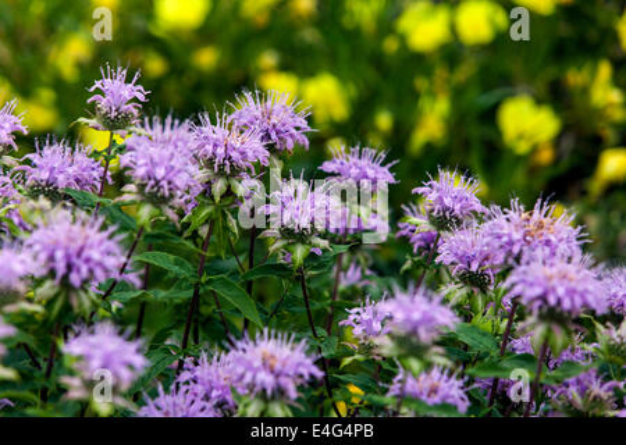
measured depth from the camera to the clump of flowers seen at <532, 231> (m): 0.628
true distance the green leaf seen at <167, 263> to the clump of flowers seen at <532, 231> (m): 0.233
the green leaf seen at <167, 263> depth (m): 0.652
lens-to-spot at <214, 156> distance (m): 0.661
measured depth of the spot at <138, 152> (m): 0.625
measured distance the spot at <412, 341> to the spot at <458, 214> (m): 0.165
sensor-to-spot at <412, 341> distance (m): 0.571
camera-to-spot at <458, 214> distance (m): 0.712
